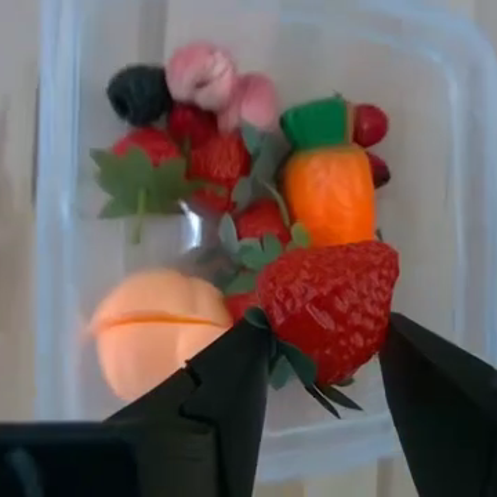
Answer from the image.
### For the shortest reach from an image edge to the peach, should the arm enter from the right or left edge?
left

### Cropping away the half of the image without the peach, which half would be kept, left or right?
left

### Suppose a leash fixed at the camera lets a toy go as far as the strawberry seen at (332, 307) at most. Could the toy get to the carrot?
no

### For a time-of-flight sensor at the lens, would the strawberry seen at (332, 307) or the peach return its echo later? Answer the peach or the strawberry seen at (332, 307).
the peach

